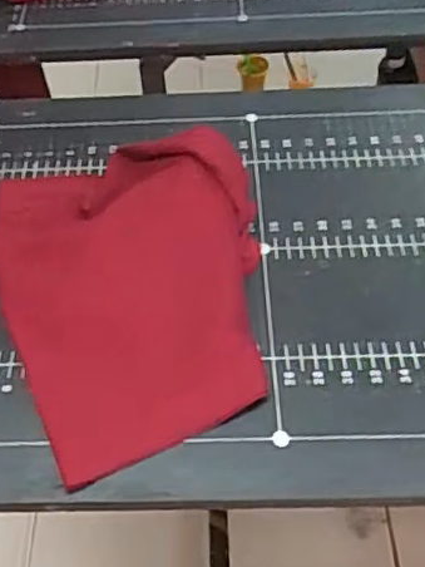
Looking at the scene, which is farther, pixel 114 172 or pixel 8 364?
pixel 114 172

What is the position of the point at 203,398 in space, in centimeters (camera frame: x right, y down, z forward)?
(-0.6, 7.8, 50.5)

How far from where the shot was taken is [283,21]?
79.1 centimetres

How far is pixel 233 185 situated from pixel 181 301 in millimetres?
106

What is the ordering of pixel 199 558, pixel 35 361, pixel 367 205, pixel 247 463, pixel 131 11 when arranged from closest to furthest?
1. pixel 247 463
2. pixel 35 361
3. pixel 367 205
4. pixel 131 11
5. pixel 199 558

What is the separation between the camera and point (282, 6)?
799 millimetres

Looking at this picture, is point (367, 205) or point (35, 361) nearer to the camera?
point (35, 361)

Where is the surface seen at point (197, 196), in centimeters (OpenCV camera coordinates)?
(-1.2, -6.8, 55.6)

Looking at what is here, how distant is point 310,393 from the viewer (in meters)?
0.511

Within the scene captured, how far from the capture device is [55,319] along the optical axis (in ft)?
1.794

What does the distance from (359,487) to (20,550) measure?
28.92 inches

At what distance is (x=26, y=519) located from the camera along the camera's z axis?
1057 mm

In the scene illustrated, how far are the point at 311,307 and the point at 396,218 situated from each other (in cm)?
11.6

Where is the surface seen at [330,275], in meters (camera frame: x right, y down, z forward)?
(0.092, -0.007, 0.568)

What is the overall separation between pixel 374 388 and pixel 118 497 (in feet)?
0.615

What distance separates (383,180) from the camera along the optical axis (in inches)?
24.87

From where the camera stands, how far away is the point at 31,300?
0.555m

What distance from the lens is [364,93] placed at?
70.2 cm

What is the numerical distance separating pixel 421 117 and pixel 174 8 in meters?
0.323

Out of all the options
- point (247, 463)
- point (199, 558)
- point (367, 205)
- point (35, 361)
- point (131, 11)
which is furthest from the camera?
point (199, 558)

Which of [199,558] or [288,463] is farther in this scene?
[199,558]

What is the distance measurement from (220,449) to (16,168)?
1.083ft

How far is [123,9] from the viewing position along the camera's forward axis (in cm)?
80.6
